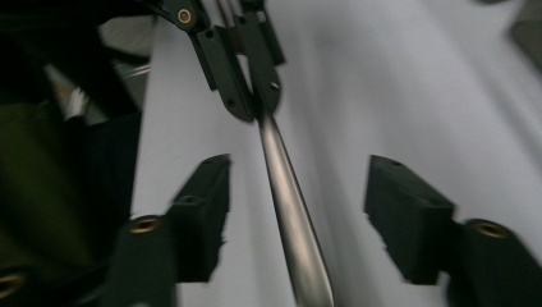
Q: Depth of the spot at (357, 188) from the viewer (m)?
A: 0.154 meters
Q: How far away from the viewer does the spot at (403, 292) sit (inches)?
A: 5.0 inches
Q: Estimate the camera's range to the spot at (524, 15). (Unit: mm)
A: 166 millimeters
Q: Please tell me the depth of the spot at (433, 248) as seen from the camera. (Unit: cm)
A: 7.0 centimeters
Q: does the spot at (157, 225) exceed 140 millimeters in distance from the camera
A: no
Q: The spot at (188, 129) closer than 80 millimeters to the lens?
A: no
